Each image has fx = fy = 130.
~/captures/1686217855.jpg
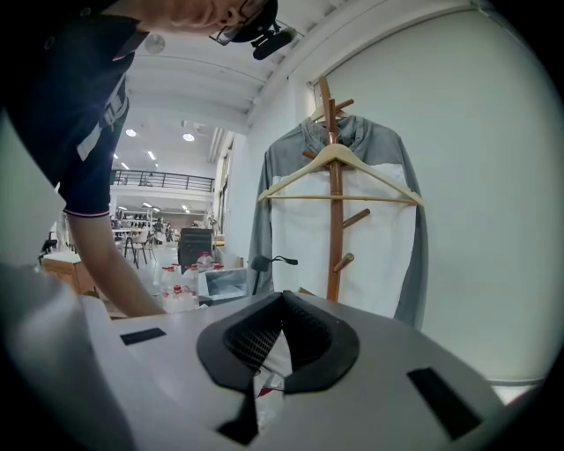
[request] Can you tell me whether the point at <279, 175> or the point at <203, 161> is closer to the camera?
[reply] point at <279, 175>
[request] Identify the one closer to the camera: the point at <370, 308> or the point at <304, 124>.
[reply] point at <370, 308>
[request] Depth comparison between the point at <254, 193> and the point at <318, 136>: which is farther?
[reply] point at <254, 193>
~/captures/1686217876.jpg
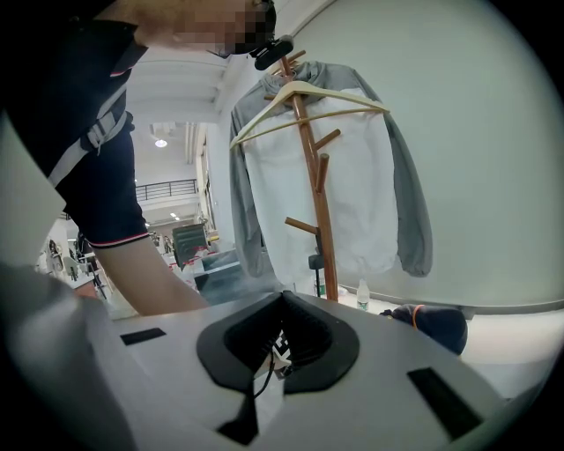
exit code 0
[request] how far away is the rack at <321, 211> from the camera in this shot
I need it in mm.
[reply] 308
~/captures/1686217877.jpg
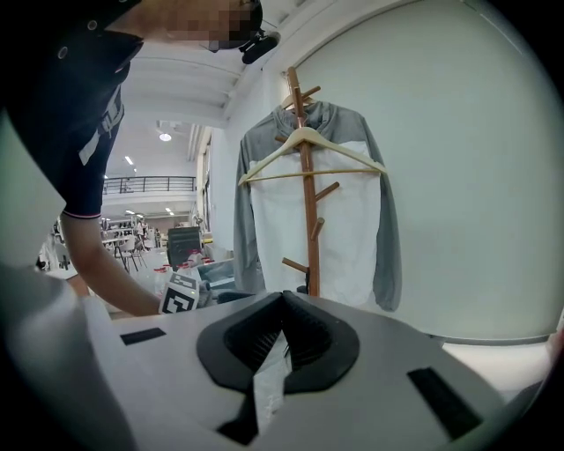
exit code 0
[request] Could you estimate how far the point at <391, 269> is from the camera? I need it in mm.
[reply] 321
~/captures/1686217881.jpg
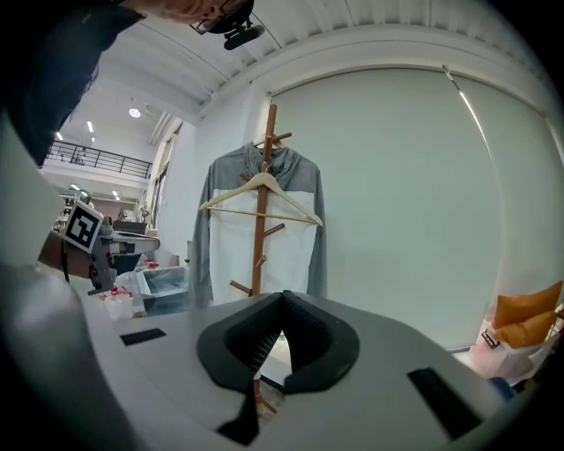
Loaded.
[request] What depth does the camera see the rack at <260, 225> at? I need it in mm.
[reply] 460
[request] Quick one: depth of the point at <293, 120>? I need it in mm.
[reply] 931
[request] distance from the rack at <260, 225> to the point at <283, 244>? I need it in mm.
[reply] 111
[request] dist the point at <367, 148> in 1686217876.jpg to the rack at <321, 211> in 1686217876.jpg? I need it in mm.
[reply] 199
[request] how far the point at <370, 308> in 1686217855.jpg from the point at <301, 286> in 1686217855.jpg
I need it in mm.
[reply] 216
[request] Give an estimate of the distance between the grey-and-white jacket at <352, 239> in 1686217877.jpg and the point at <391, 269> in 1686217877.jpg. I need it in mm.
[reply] 157
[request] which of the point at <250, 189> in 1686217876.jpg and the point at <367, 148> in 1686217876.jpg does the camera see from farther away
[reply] point at <250, 189> in 1686217876.jpg
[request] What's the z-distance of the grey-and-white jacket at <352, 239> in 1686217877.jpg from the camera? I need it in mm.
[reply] 359
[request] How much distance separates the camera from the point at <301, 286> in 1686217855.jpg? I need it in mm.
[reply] 410
